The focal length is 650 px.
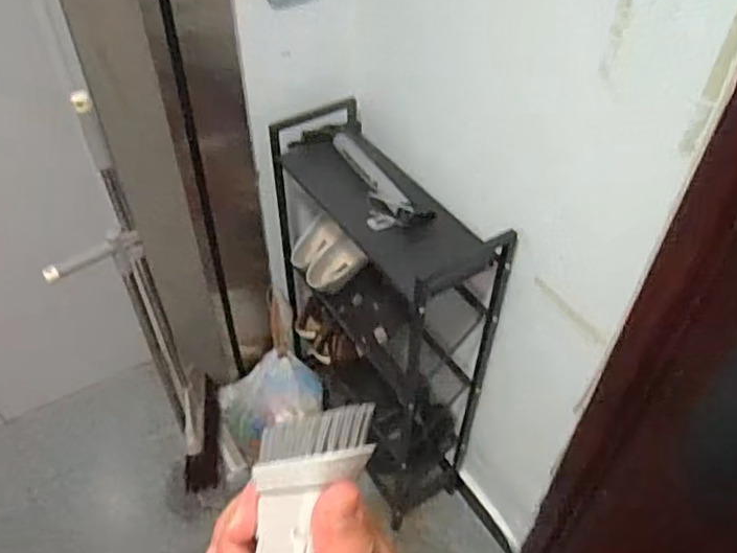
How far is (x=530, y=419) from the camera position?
1.216m

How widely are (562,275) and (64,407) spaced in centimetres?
146.9

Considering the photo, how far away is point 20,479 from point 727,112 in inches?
71.85

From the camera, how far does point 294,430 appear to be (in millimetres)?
1544

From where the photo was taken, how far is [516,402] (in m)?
1.236

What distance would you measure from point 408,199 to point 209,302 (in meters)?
0.684

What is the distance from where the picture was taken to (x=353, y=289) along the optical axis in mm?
1447

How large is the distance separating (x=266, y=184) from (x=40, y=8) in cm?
52.3

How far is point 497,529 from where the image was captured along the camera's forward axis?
1.521m

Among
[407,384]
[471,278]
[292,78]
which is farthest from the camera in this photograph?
[407,384]

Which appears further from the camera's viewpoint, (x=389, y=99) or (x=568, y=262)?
(x=389, y=99)

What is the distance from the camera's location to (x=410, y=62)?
1215 millimetres

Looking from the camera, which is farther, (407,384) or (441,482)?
(441,482)

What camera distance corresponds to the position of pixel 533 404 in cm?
118.0

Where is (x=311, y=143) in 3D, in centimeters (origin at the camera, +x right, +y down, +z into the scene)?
(-11.5, -26.7, 131.0)

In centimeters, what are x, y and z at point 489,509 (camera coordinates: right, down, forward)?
(28.8, 55.2, 151.9)

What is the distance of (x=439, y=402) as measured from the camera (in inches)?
56.56

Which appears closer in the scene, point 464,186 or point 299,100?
point 464,186

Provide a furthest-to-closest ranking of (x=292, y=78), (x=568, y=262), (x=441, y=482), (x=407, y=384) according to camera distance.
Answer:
1. (x=441, y=482)
2. (x=407, y=384)
3. (x=292, y=78)
4. (x=568, y=262)

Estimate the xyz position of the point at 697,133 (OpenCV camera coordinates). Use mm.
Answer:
(355, -154, 698)

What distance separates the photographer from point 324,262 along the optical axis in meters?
1.416

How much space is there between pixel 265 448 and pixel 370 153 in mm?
759

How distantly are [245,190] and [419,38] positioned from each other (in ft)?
1.538
